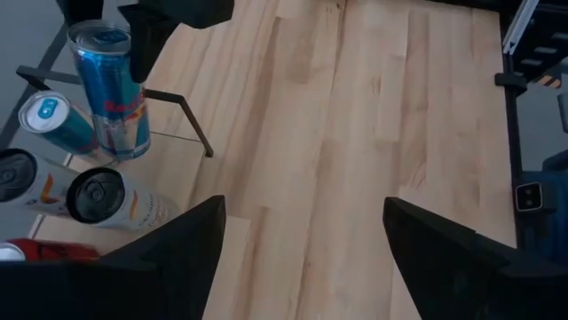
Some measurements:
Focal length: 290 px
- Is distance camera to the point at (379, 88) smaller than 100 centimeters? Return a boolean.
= True
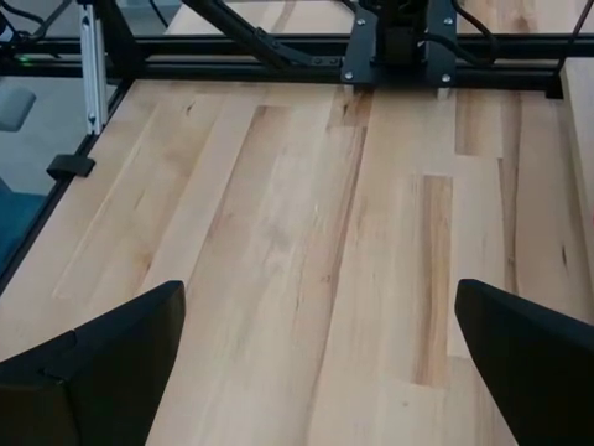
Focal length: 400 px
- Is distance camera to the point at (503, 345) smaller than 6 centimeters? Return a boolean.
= False
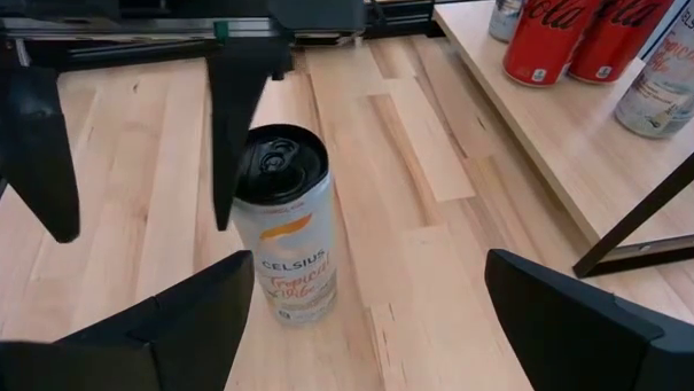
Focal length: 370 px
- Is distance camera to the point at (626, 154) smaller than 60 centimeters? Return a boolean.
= True
